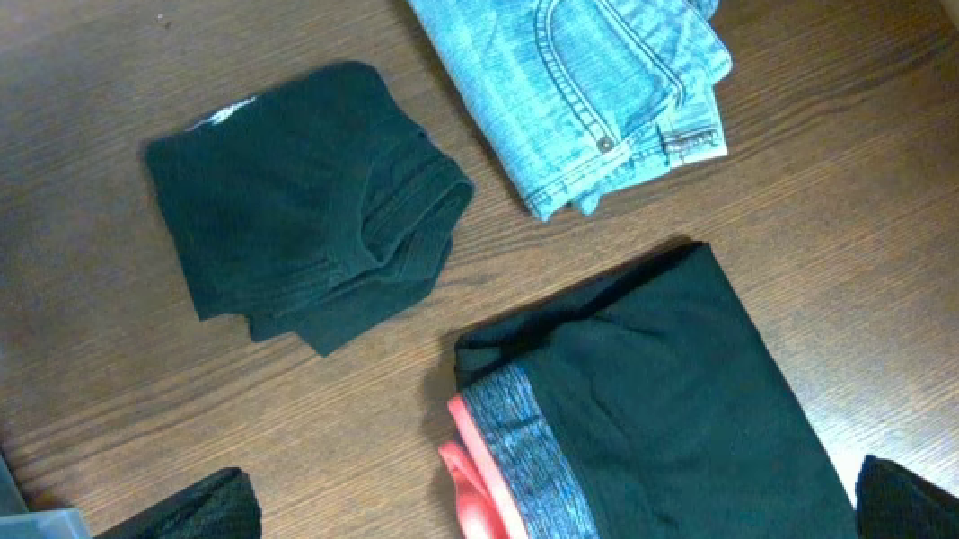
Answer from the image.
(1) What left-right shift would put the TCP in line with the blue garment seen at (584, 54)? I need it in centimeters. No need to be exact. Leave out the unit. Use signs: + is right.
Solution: +3
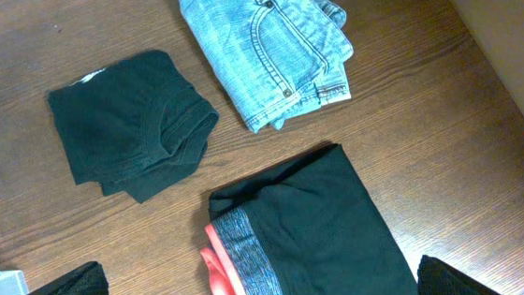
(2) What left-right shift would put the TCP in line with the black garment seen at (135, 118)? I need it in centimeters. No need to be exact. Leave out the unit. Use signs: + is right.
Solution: -13
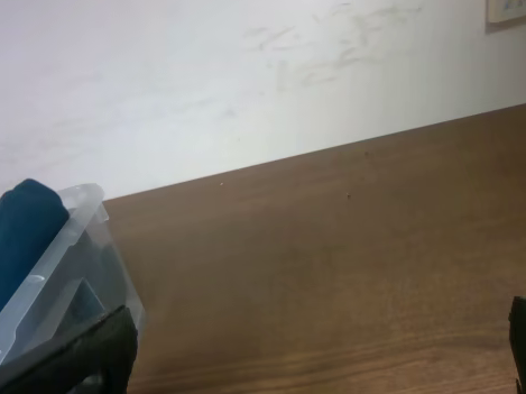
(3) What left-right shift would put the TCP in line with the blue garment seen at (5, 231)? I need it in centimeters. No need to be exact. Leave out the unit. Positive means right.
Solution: -19
